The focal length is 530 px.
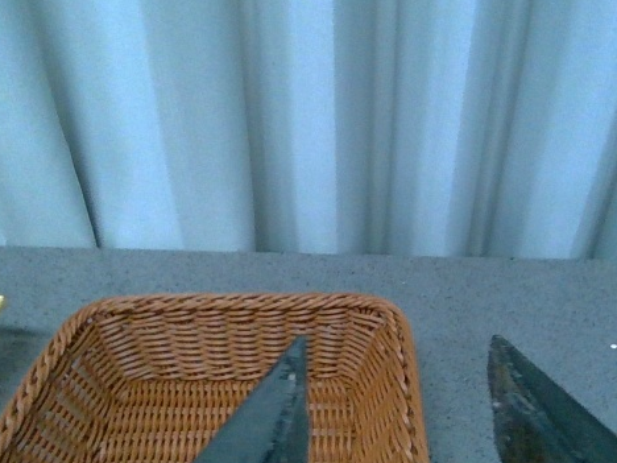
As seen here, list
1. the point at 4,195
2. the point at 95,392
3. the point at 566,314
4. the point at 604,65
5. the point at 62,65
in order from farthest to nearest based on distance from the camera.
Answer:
the point at 4,195 > the point at 62,65 > the point at 566,314 > the point at 604,65 > the point at 95,392

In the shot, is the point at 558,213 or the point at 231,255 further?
the point at 231,255

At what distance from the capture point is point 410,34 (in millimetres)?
466

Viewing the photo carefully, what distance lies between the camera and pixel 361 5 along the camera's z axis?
45.1 centimetres

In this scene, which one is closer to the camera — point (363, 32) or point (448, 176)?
point (363, 32)

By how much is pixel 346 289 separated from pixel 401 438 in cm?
23.6

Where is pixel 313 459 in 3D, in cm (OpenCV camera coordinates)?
(0.3, 14.6, 33.5)

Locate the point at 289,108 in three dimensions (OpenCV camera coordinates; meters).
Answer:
(-0.017, -0.115, 0.494)

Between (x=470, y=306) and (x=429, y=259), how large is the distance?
87 mm

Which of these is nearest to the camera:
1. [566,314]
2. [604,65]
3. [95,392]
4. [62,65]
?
[95,392]

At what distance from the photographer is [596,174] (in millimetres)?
483

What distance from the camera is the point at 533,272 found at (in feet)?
1.728

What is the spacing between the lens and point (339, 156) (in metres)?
0.507

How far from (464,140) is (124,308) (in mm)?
329

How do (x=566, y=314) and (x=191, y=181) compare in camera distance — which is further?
(x=191, y=181)

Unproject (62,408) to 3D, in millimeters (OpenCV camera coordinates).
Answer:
(-157, 113, 346)

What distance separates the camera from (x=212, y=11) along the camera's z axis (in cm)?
44.7

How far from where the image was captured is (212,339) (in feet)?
1.307

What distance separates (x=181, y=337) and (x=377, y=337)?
14.6 centimetres

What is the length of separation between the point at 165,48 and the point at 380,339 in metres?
0.300

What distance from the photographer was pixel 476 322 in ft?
1.514

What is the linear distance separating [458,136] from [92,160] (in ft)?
1.186

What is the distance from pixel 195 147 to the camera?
1.658 feet
